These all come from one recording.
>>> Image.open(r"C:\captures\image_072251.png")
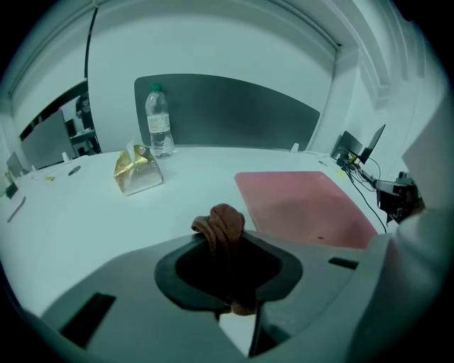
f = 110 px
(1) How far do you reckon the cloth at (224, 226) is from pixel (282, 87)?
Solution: Approximately 84.0 centimeters.
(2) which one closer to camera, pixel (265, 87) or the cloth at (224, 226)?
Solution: The cloth at (224, 226) is nearer.
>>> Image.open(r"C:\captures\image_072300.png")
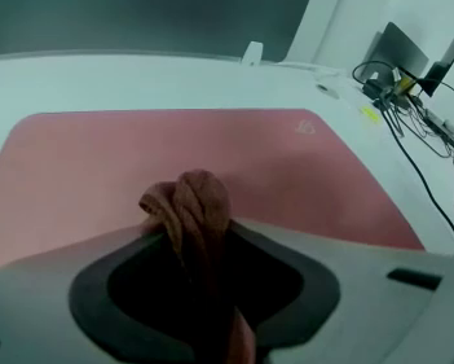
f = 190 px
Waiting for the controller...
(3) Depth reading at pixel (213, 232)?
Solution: Somewhere near 10.8 centimeters.
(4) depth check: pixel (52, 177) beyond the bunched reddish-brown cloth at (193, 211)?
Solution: yes
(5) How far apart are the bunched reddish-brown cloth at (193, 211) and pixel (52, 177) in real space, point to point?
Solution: About 13.2 centimeters, straight-line.
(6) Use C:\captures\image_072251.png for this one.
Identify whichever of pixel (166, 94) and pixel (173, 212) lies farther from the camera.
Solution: pixel (166, 94)
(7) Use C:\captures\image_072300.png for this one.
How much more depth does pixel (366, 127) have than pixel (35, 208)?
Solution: Roughly 25.7 centimeters.
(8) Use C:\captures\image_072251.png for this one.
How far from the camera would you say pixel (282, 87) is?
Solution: The depth is 50.7 centimeters.
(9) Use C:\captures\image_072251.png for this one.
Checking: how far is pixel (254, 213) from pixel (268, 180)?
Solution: Around 12.7 centimeters, point to point.
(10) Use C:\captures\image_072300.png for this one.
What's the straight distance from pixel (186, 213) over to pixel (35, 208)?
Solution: About 12.4 centimeters apart.
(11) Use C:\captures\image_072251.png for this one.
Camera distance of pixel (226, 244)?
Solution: 8.4 centimeters or so.
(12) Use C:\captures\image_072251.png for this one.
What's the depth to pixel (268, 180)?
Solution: Roughly 29.0 centimeters.
